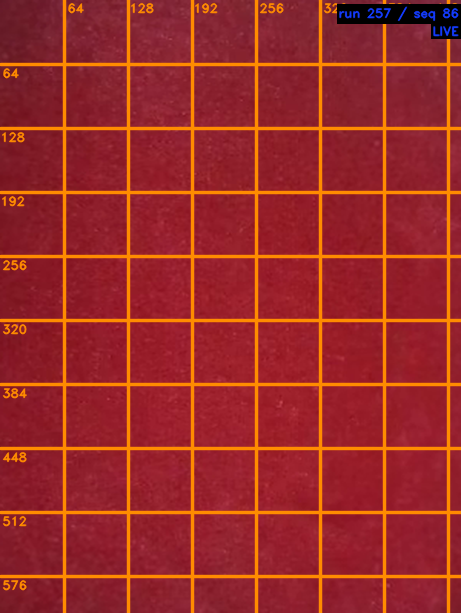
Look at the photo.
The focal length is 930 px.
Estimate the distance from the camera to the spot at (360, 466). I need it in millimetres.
Around 474 millimeters.
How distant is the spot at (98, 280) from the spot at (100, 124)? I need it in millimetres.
Around 65 millimeters.
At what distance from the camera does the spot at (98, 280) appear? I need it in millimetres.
Around 395 millimeters.
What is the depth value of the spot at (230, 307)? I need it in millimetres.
Around 431 millimeters.
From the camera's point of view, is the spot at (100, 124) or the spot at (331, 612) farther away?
The spot at (331, 612).
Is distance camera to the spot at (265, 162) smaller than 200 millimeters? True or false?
False.
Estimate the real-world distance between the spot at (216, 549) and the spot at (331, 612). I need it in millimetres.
Around 79 millimeters.
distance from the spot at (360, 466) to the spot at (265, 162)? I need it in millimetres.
Around 161 millimeters.
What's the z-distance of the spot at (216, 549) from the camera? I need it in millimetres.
Around 428 millimeters.
